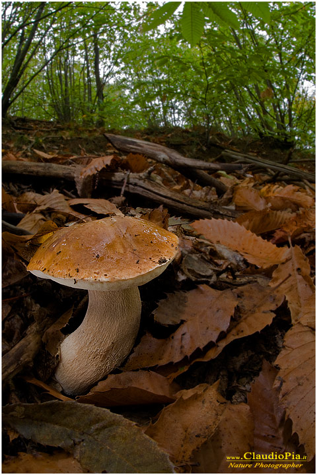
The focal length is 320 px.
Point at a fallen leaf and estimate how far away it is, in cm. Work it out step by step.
Position in the image: (299, 382)
Opposite edges: (295, 324), (308, 460)
Span in pixels = √((308 − 295)² + (460 − 324)²) = 137 px
Real span ≈ 8.6 cm
Distance from the camera = focal length × real span ÷ span in pixels = 320 × 8.6 ÷ 137 = 20.1 cm
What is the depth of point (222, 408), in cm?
20.4
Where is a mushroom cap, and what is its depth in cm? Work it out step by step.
Position in the image: (105, 254)
Opposite edges: (29, 263), (177, 246)
Span in pixels = √((177 − 29)² + (263 − 246)²) = 149 px
Real span ≈ 9.8 cm
Distance from the camera = focal length × real span ÷ span in pixels = 320 × 9.8 ÷ 149 = 21.0 cm
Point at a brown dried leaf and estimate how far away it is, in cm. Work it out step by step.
Position in the image: (89, 436)
Opposite edges: (3, 408), (171, 464)
Span in pixels = √((171 − 3)² + (464 − 408)²) = 177 px
Real span ≈ 10.4 cm
Distance from the camera = focal length × real span ÷ span in pixels = 320 × 10.4 ÷ 177 = 18.8 cm
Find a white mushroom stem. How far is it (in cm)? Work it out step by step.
Position in the image: (100, 340)
Opposite edges: (65, 391), (134, 287)
Span in pixels = √((134 − 65)² + (391 − 287)²) = 125 px
Real span ≈ 9.8 cm
Distance from the camera = focal length × real span ÷ span in pixels = 320 × 9.8 ÷ 125 = 25.1 cm
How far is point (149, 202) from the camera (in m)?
0.42
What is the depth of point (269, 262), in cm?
28.8
